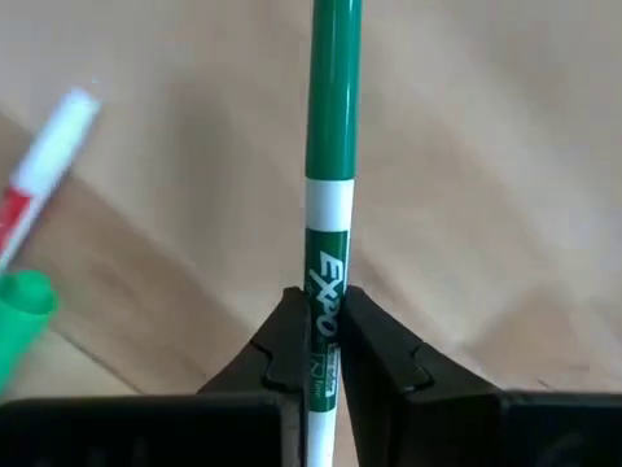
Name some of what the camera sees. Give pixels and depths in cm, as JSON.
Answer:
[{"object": "green marker", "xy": [327, 155], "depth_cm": 8.9}, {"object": "barrel", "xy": [325, 280], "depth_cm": 9.6}]

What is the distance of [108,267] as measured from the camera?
0.121 metres

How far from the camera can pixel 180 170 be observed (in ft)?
0.385

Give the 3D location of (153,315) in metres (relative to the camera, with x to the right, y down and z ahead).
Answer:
(-0.049, 0.026, 0.127)

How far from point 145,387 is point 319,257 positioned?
81 mm

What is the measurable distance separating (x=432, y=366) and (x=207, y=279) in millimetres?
79

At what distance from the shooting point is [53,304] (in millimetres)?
114

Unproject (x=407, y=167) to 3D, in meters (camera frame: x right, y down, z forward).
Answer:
(0.029, -0.020, 0.127)

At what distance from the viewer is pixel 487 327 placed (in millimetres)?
146

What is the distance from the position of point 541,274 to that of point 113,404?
143 millimetres

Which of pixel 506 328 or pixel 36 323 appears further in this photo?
pixel 506 328

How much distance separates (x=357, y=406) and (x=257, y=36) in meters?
0.094

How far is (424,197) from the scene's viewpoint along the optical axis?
0.131m

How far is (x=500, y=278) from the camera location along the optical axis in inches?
5.59

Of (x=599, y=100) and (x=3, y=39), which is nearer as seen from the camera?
(x=3, y=39)

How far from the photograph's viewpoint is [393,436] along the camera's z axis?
0.063m

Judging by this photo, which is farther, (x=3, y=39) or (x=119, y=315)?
(x=119, y=315)

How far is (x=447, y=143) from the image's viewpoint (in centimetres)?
12.7
